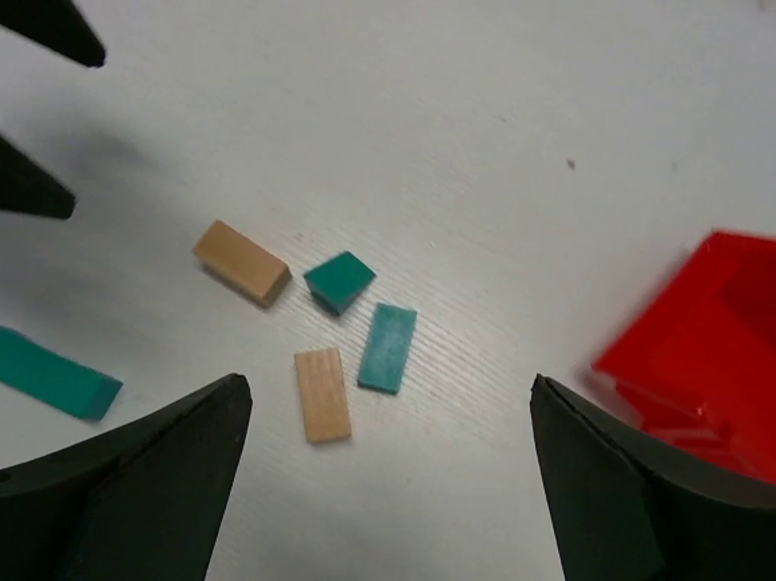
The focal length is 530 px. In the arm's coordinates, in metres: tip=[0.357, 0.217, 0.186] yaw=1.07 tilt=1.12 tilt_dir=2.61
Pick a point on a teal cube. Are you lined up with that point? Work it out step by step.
Teal cube: at (338, 281)
Where the gripper would land if it went straight down: (383, 422)
Gap right in the image ≈ -0.028 m
Gap up in the image ≈ 0.078 m
Image right, in the arm's axes = (cos(yaw), sin(yaw)) = (cos(1.07), sin(1.07)) = (0.480, 0.877)
Image up, in the arm's axes = (-sin(yaw), cos(yaw)) = (-0.877, 0.480)
Move = gap right × image right + gap up × image up = -0.028 × (0.480, 0.877) + 0.078 × (-0.877, 0.480) = (-0.082, 0.013) m
New position = tip + move = (0.357, 0.217) + (-0.082, 0.013) = (0.275, 0.230) m
Length of the move = √((-0.082)² + 0.013²) = 0.083 m
Lined up (within 0.02 m)? 0.083 ≥ 0.02, so no
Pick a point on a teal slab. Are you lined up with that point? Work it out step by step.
Teal slab: at (75, 389)
Where the gripper would land if it went straight down: (383, 422)
Gap right in the image ≈ -0.168 m
Gap up in the image ≈ 0.013 m
Image right, in the arm's axes = (cos(yaw), sin(yaw)) = (cos(1.07), sin(1.07)) = (0.480, 0.877)
Image up, in the arm's axes = (-sin(yaw), cos(yaw)) = (-0.877, 0.480)
Move = gap right × image right + gap up × image up = -0.168 × (0.480, 0.877) + 0.013 × (-0.877, 0.480) = (-0.092, -0.141) m
New position = tip + move = (0.357, 0.217) + (-0.092, -0.141) = (0.265, 0.076) m
Length of the move = √((-0.092)² + (-0.141)²) = 0.168 m
Lined up (within 0.02 m)? 0.168 ≥ 0.02, so no
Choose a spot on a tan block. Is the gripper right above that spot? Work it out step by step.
Tan block: at (320, 383)
Where the gripper would land if it went straight down: (383, 422)
Gap right in the image ≈ -0.036 m
Gap up in the image ≈ 0.019 m
Image right, in the arm's axes = (cos(yaw), sin(yaw)) = (cos(1.07), sin(1.07)) = (0.480, 0.877)
Image up, in the arm's axes = (-sin(yaw), cos(yaw)) = (-0.877, 0.480)
Move = gap right × image right + gap up × image up = -0.036 × (0.480, 0.877) + 0.019 × (-0.877, 0.480) = (-0.034, -0.022) m
New position = tip + move = (0.357, 0.217) + (-0.034, -0.022) = (0.323, 0.195) m
Length of the move = √((-0.034)² + (-0.022)²) = 0.040 m
Lined up (within 0.02 m)? 0.040 ≥ 0.02, so no
